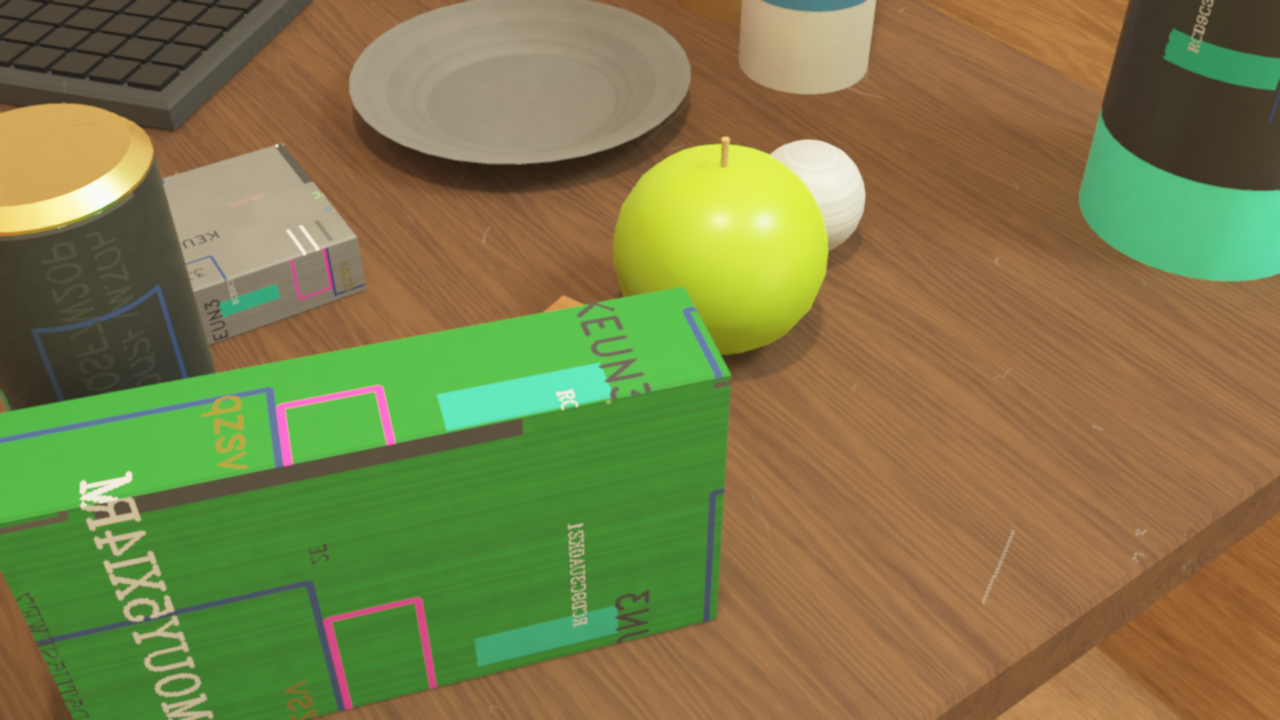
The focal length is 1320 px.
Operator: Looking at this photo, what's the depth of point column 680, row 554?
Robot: 35.0 centimetres.
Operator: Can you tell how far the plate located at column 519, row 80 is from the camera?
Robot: Looks like 59.7 centimetres.
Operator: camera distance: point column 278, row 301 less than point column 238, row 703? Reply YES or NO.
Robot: NO.
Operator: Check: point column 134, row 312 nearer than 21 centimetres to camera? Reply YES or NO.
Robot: NO.
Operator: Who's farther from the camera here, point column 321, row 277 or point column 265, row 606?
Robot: Point column 321, row 277 lies farther out.
